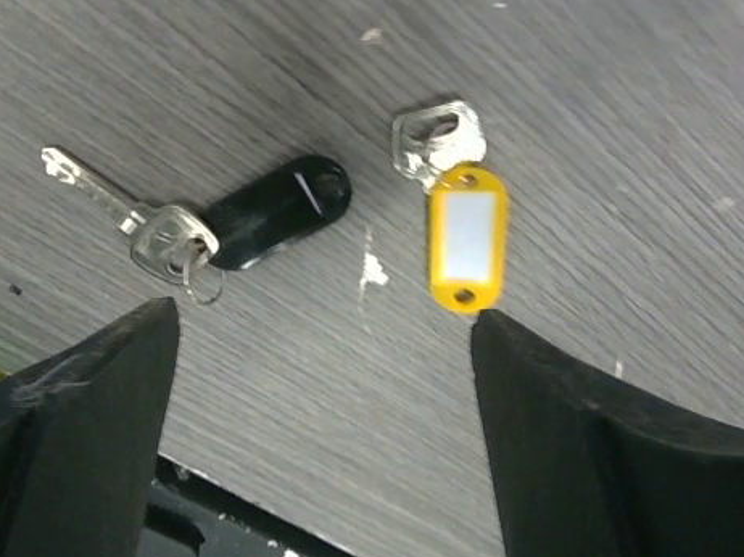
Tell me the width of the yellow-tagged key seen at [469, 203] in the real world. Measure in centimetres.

2.2 centimetres

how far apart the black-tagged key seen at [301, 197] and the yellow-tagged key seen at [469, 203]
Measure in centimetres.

4.7 centimetres

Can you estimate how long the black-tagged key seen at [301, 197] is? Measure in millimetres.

41 millimetres

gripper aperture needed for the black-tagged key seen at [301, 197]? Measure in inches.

0.8 inches

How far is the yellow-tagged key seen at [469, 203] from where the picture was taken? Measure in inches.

7.0 inches

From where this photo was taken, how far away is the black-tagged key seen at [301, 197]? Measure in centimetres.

17.7 centimetres

